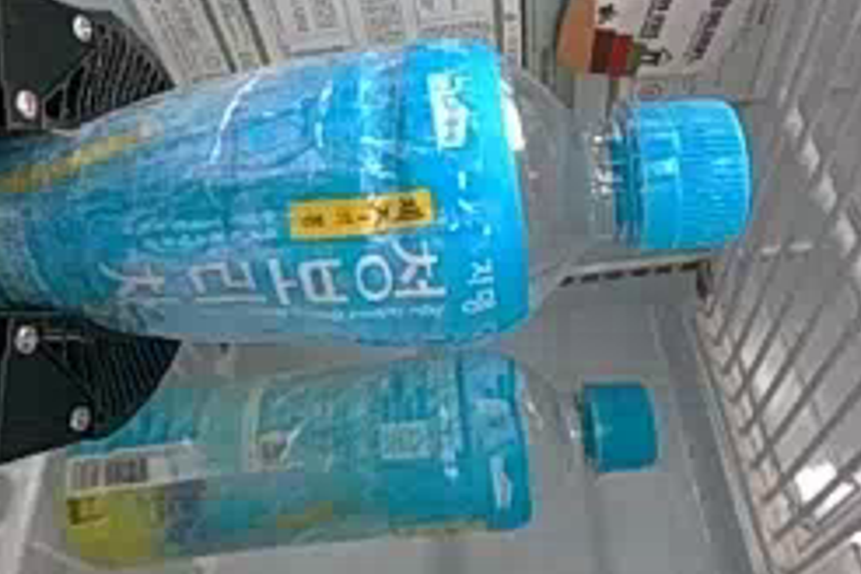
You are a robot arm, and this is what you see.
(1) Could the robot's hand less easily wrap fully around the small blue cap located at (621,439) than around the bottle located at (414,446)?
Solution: no
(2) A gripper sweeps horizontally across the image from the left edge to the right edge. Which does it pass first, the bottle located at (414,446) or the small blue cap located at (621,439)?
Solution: the bottle
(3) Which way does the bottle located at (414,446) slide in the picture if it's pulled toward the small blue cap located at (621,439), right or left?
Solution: right
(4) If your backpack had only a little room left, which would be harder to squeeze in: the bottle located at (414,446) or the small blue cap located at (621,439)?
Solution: the bottle
